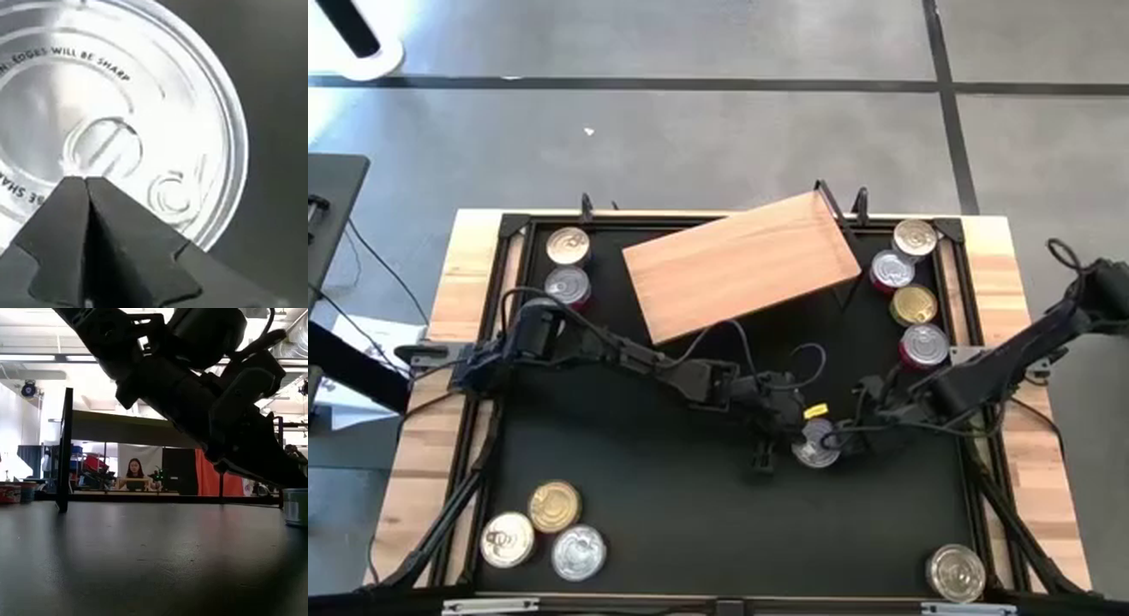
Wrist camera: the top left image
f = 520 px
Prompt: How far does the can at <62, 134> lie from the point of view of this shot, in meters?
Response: 0.11m.

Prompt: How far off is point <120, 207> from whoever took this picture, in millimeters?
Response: 90mm.

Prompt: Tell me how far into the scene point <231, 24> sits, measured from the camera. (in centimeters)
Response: 18cm.

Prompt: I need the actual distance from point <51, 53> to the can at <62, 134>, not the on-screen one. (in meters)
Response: 0.02m.

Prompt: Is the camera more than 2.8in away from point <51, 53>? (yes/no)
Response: Yes.

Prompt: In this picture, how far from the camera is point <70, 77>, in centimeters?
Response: 12cm.

